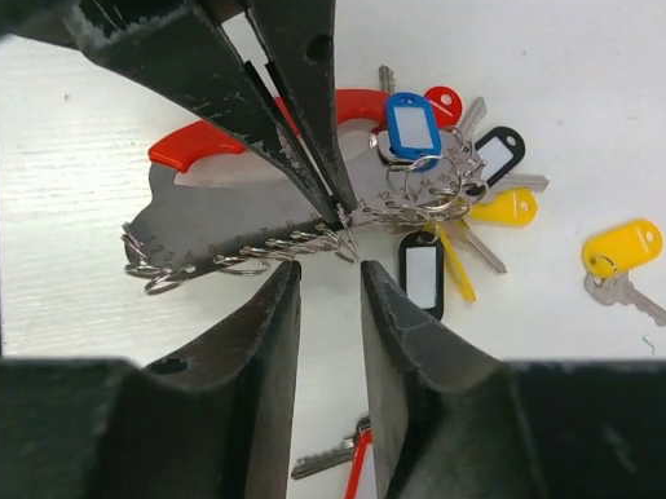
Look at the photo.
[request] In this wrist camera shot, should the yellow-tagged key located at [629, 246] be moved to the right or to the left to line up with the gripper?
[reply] left
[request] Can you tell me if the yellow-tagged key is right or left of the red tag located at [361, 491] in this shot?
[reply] right
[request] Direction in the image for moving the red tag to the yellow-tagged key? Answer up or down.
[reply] up
